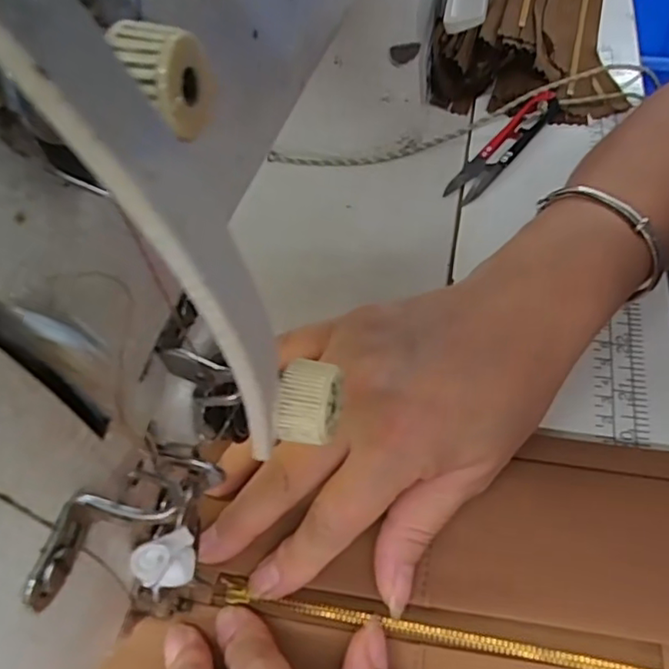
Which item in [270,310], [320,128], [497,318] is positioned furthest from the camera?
[320,128]

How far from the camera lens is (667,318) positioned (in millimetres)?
284

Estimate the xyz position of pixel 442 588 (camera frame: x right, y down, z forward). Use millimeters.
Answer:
(42, 96, 235)

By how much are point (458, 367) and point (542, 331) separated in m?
0.036

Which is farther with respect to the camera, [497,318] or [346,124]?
[346,124]

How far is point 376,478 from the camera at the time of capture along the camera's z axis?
210 millimetres

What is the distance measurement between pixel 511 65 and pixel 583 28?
86 millimetres

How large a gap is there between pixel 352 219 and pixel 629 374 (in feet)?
0.569

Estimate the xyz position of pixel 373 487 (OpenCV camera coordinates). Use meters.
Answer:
(0.014, 0.052, 0.211)

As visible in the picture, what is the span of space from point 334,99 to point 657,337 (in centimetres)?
21.7

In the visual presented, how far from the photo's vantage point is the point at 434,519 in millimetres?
229

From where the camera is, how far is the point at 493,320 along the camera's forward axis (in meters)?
0.225

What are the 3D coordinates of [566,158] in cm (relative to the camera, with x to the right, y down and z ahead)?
(14.5, -10.9, 36.3)

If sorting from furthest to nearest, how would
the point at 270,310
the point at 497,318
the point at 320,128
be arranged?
the point at 320,128 > the point at 270,310 > the point at 497,318

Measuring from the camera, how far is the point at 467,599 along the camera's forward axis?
23.1cm

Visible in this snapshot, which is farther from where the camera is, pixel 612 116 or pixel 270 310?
pixel 612 116

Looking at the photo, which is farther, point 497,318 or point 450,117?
point 450,117

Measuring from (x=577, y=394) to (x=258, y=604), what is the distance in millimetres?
163

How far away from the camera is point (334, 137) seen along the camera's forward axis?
36.6cm

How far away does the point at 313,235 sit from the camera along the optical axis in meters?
0.349

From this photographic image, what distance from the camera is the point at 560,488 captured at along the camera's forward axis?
0.807 feet

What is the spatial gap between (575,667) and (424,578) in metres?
0.060

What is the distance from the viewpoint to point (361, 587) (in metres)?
0.240
